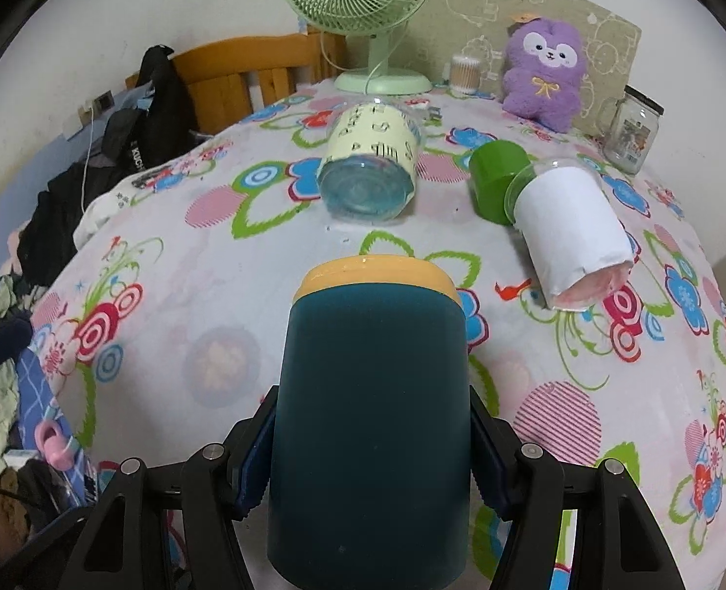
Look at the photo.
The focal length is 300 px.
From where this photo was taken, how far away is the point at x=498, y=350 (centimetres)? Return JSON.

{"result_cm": 14.4}

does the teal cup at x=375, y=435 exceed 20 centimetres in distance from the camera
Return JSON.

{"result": false}

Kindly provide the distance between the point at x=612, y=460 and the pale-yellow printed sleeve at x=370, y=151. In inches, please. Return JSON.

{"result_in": 6.9}

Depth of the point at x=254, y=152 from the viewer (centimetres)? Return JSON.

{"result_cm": 28.5}

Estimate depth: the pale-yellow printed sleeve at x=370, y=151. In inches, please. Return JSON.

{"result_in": 6.1}

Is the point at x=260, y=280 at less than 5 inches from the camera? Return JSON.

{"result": false}

